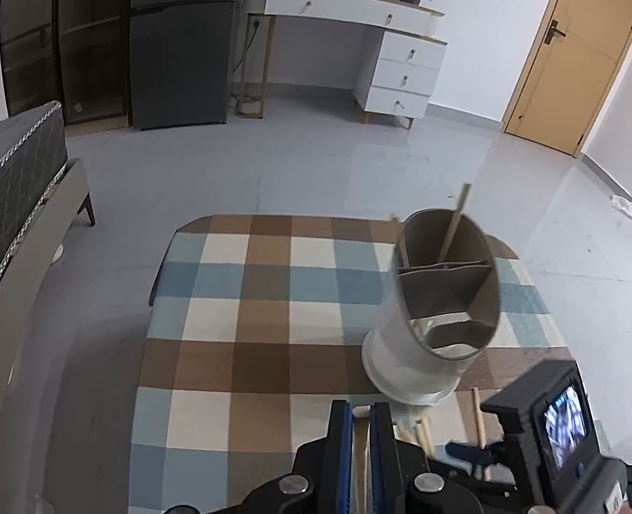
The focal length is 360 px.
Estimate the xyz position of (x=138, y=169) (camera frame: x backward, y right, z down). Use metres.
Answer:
(-1.314, -0.714, -0.376)

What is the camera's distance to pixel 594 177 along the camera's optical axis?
7.340 ft

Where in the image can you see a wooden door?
(576, 42)

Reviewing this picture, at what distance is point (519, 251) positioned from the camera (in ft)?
3.98

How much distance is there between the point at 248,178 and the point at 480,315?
1126 mm

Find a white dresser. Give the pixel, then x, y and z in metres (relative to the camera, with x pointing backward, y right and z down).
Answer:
(403,78), at (-1.665, 0.411, -0.933)

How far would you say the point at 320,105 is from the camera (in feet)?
6.55

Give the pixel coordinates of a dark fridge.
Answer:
(183,30)

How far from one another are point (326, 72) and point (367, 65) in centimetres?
37.2

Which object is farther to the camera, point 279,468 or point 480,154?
point 480,154

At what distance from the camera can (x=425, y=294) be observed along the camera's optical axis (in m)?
0.32

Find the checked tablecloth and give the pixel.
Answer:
[242,359]

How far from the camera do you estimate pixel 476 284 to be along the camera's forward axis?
324 millimetres

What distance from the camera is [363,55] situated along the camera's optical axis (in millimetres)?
1849

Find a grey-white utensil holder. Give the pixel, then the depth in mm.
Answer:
(430,307), 329 mm

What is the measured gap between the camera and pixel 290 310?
17.03 inches

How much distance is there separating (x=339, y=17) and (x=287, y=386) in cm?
162.6

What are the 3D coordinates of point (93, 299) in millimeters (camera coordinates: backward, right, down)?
(-827, -591, 81)

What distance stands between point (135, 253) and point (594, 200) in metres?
2.51

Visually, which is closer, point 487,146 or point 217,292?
point 217,292

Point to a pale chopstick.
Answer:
(359, 465)

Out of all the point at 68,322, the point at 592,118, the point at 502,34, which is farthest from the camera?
the point at 592,118

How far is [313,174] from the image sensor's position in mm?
1382
